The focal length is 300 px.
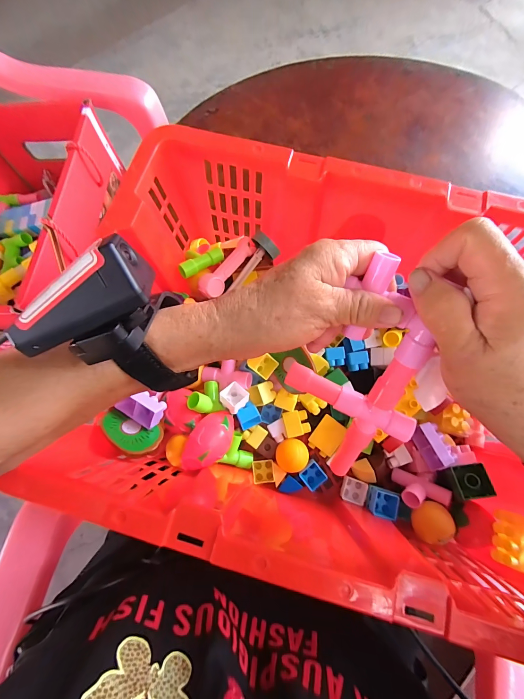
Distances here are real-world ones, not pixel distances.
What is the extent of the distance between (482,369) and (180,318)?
161 mm

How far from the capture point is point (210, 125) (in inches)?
20.32

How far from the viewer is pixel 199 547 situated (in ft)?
0.666

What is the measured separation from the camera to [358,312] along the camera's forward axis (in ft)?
0.590

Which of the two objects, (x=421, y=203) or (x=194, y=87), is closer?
(x=421, y=203)

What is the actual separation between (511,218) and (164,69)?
1617mm

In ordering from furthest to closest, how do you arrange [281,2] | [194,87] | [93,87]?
[281,2] → [194,87] → [93,87]

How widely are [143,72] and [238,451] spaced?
1.697 m

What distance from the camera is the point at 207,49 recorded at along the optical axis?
130.7 centimetres

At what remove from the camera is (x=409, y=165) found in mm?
496

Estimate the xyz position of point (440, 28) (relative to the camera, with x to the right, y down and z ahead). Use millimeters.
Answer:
(770, -1389, 1305)

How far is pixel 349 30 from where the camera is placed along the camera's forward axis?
4.296 feet

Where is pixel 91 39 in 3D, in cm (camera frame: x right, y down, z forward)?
(-74.6, -135.5, 131.9)

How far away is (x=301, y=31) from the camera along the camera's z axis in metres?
1.320

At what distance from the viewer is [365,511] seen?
0.326 meters

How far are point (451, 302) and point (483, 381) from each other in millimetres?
44

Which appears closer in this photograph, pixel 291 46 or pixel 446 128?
pixel 446 128

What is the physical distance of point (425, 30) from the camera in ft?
4.295

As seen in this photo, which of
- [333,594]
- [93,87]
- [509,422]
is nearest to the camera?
[509,422]

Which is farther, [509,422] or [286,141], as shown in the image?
[286,141]

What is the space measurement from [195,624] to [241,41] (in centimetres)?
185.8

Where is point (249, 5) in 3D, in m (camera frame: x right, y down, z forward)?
(-0.058, -1.530, 1.342)

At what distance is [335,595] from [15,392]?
0.745ft
